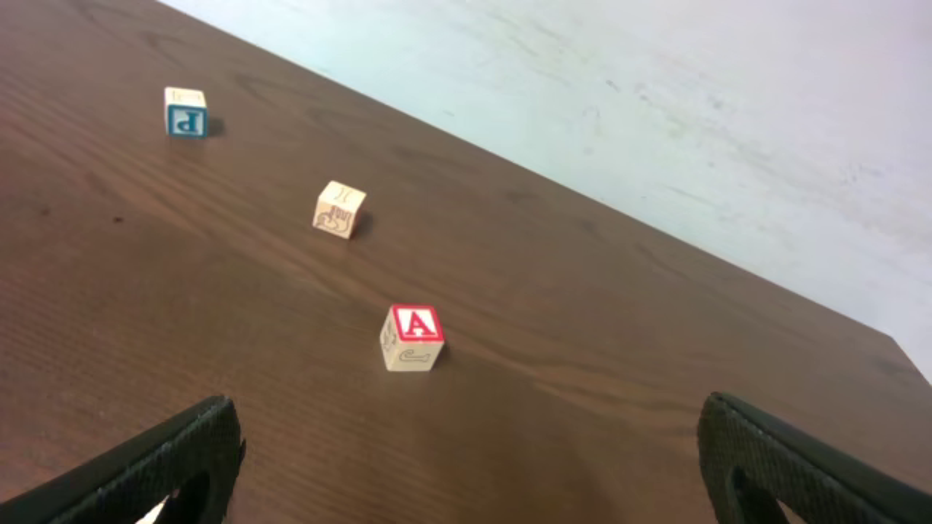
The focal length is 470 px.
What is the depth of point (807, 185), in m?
0.57
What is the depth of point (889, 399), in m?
0.50
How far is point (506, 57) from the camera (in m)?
0.56
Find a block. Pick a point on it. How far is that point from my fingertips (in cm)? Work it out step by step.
Where the fingertips would meet: at (460, 433), depth ≈ 9.5 cm
Block: at (412, 332), depth ≈ 28.8 cm
Ahead = object depth - fingertip depth = 28.8 - 9.5 = 19.3 cm
Right of the fingertips ≈ -2.9 cm
Down from the fingertips ≈ 0.9 cm
Straight-line distance = sqrt(ahead^2 + right^2 + down^2) = sqrt(19.3^2 + (-2.9)^2 + 0.9^2) = 19.5 cm
